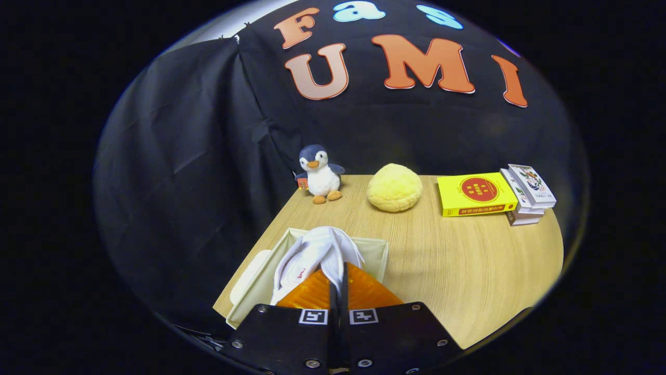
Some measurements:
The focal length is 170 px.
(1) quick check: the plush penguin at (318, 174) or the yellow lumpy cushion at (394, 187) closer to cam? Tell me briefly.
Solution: The yellow lumpy cushion, I think.
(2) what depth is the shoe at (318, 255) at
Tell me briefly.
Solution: About 5.6 inches.
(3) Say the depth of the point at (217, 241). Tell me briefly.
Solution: Depth: 27.6 inches.
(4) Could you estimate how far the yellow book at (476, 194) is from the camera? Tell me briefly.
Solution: 15.6 inches from the camera.
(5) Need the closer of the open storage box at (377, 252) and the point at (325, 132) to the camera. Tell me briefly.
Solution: It looks like the open storage box at (377, 252) is nearer.
